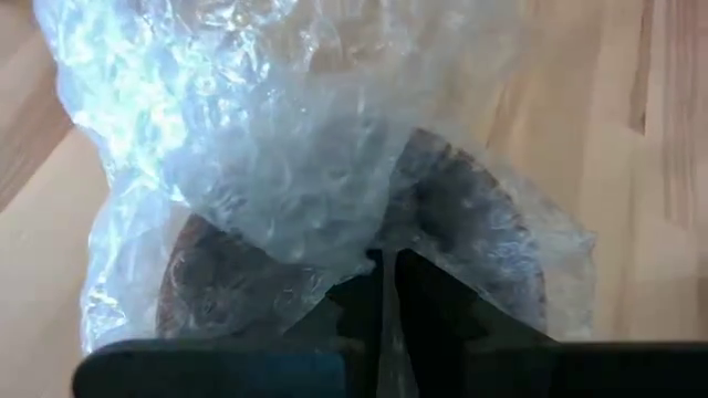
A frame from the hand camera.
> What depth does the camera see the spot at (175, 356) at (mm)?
34 millimetres
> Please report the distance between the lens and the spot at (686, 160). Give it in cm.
26.3 centimetres
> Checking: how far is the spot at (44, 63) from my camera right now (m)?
0.184 metres
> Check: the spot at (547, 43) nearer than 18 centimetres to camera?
no
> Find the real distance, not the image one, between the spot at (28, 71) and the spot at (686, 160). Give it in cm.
42.3 centimetres
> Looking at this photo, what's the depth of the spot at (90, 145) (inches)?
7.0 inches
